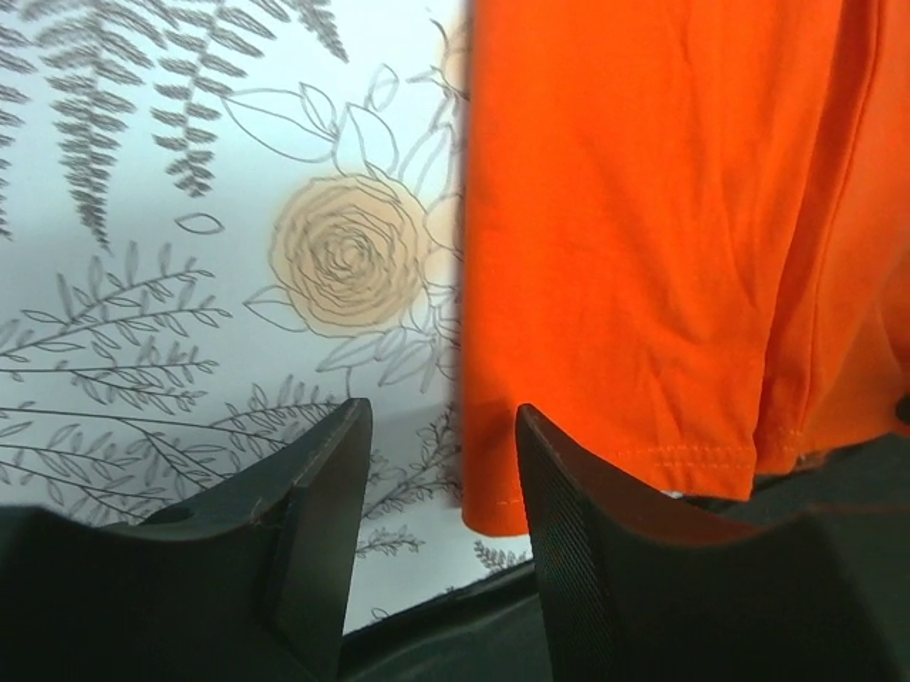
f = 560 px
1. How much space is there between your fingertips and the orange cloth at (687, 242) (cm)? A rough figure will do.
9
